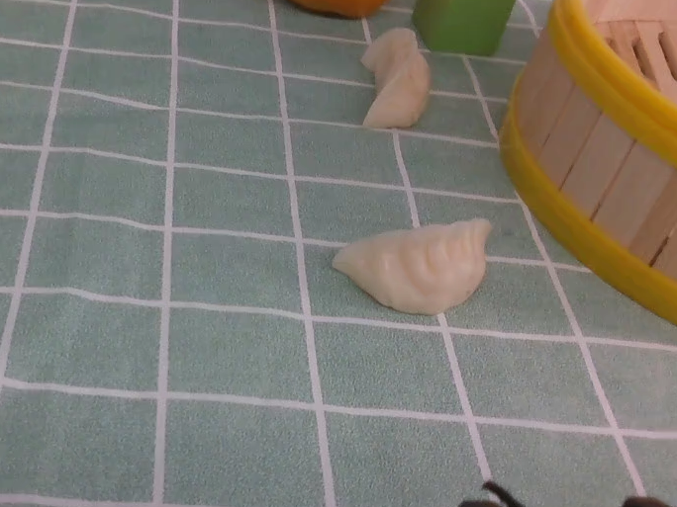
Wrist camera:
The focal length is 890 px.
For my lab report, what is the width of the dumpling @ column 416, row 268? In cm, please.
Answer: 3.1
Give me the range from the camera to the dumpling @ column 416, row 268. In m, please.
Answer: 0.311
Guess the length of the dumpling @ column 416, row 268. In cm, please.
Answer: 4.8
